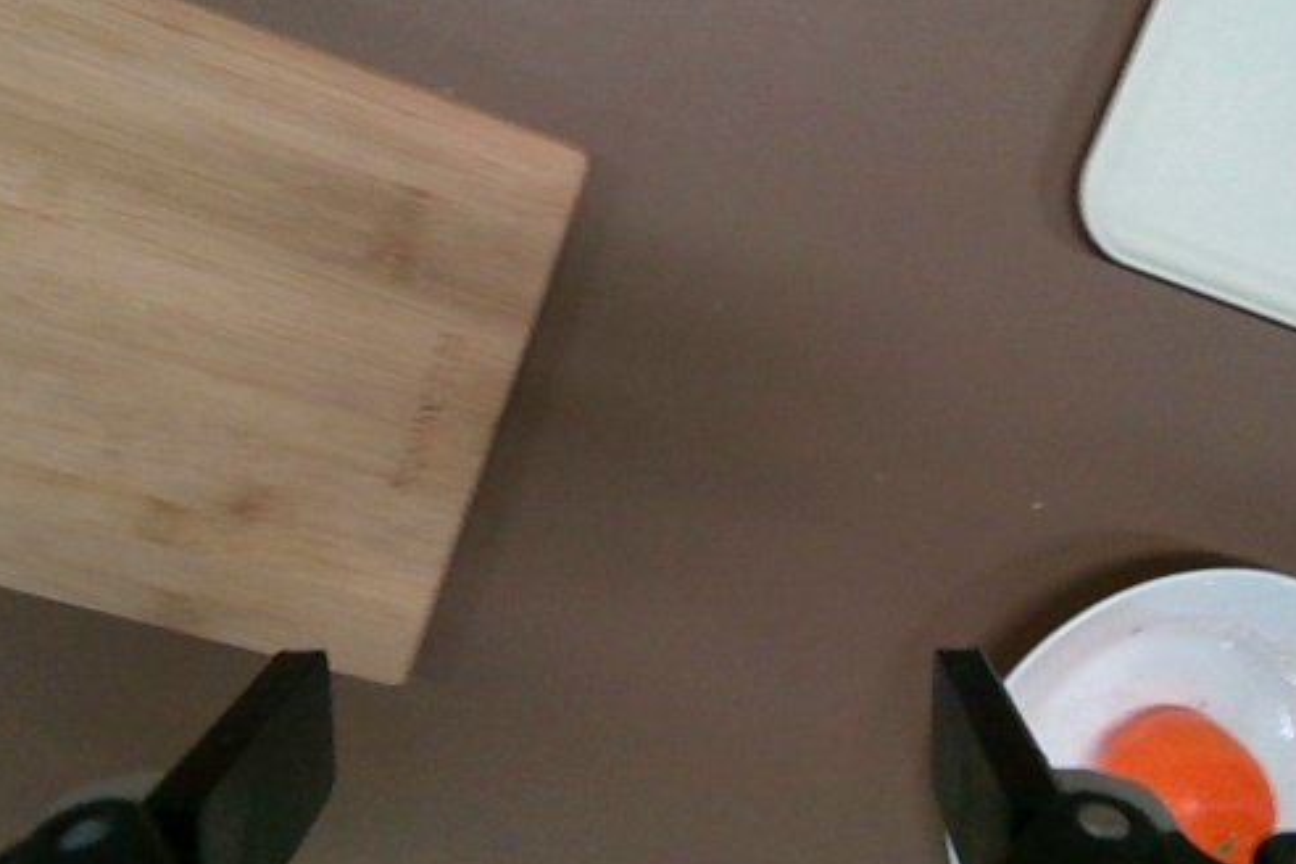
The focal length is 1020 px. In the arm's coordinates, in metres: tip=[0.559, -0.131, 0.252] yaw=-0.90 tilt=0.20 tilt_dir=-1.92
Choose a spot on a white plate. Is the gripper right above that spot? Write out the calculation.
White plate: at (1255, 649)
Going straight down, the gripper lands at: (603, 276)
Gap right in the picture ≈ 0.298 m
Gap up in the picture ≈ -0.192 m
Picture right, in the arm's axes = (cos(yaw), sin(yaw)) = (cos(-0.90), sin(-0.90)) = (0.622, -0.783)
Picture up, in the arm's axes = (-sin(yaw), cos(yaw)) = (0.783, 0.622)
Move = gap right · picture right + gap up · picture up = 0.298 · (0.622, -0.783) + (-0.192) · (0.783, 0.622) = (0.035, -0.353) m
Goal = tip + move = (0.559, -0.131) + (0.035, -0.353) = (0.594, -0.484) m
Distance to move = √(0.035² + (-0.353)²) = 0.355 m
Lined up (within 0.02 m)? 0.355 ≥ 0.02, so no
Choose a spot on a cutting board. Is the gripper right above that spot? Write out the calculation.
Cutting board: at (206, 285)
Going straight down, the gripper lands at: (603, 276)
Gap right in the picture ≈ -0.147 m
Gap up in the picture ≈ 0.007 m
Picture right, in the arm's axes = (cos(yaw), sin(yaw)) = (cos(-0.90), sin(-0.90)) = (0.622, -0.783)
Picture up, in the arm's axes = (-sin(yaw), cos(yaw)) = (0.783, 0.622)
Move = gap right · picture right + gap up · picture up = -0.147 · (0.622, -0.783) + 0.007 · (0.783, 0.622) = (-0.086, 0.119) m
Goal = tip + move = (0.559, -0.131) + (-0.086, 0.119) = (0.473, -0.012) m
Distance to move = √((-0.086)² + 0.119²) = 0.147 m
Lined up (within 0.02 m)? 0.147 ≥ 0.02, so no
